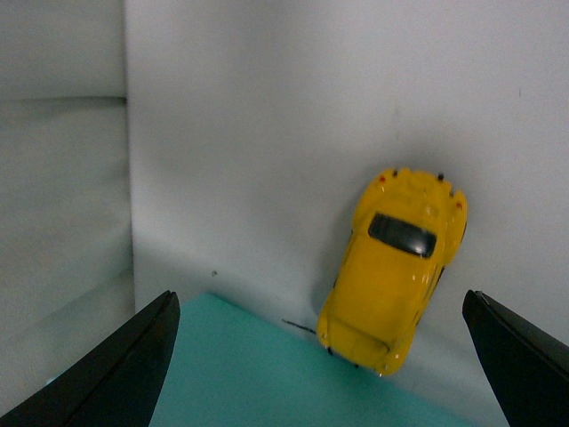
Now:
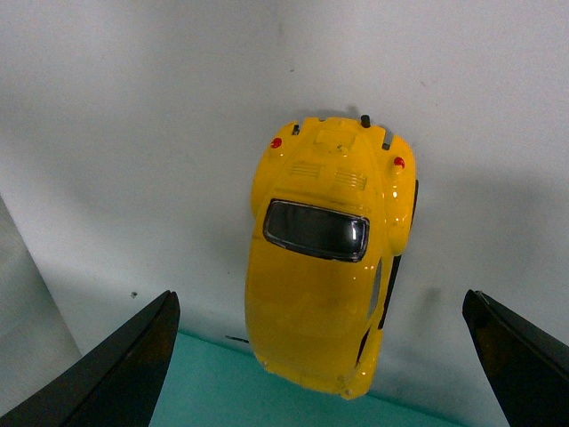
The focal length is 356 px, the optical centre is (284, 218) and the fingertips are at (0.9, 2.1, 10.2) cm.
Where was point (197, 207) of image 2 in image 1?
[296, 213]
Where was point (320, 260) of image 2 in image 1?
[403, 254]
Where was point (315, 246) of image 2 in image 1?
[400, 245]
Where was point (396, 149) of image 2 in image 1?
[457, 197]
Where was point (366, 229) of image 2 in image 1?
[434, 241]
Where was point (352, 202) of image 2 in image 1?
[429, 223]
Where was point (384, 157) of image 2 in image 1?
[450, 201]
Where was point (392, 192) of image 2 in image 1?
[452, 223]
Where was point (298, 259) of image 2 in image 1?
[389, 252]
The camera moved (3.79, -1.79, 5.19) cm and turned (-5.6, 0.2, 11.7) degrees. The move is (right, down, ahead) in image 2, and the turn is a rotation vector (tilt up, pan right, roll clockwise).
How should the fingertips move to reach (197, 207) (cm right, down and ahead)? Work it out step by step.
In image 1: (296, 213)
Lens distortion: small
Without the rotation = (296, 213) rotated by (5.6, -0.2, -11.7) degrees = (290, 176)
Shift in x = 290 − 197 = 93 px
Pixels from centre = 290 − 284 = 6 px
Depth = (focal length × move right − pixels from centre × move ahead) / shift = (356 × 3.79 − 6 × 5.19) / 93 = (1349.24 − 31.14) / 93 = 1318.1 / 93 = 14.2 cm
Right of the camera = (x − centre x) × depth / focal length = (197 − 284) × 14.2 / 356 = -3.5 cm
Down from the camera = (y − centre y) × depth / focal length = (207 − 218) × 14.2 / 356 = -0.4 cm
From the fingertips = (right, down, depth) − fingertips = (-3.5, -0.4, 14.2) − (0.9, 2.1, 10.2) = (-4.4, -2.5, 4.0) cm
Between the fingers? no
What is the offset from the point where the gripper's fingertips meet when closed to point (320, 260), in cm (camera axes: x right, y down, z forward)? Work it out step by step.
In image 1: (403, 254)
Lens distortion: small
Without the rotation = (403, 254) rotated by (5.6, -0.2, -11.7) degrees = (403, 195)
Shift in x = 403 − 320 = 83 px
Pixels from centre = 403 − 284 = 119 px
Depth = (focal length × move right − pixels from centre × move ahead) / shift = (356 × 3.79 − 119 × 5.19) / 83 = (1349.24 − 617.61) / 83 = 731.63 / 83 = 8.8 cm
Right of the camera = (x − centre x) × depth / focal length = (320 − 284) × 8.8 / 356 = 0.9 cm
Down from the camera = (y − centre y) × depth / focal length = (260 − 218) × 8.8 / 356 = 1.0 cm
From the fingertips = (right, down, depth) − fingertips = (0.9, 1.0, 8.8) − (0.9, 2.1, 10.2) = (0.0, -1.1, -1.4) cm
Between the fingers? maybe
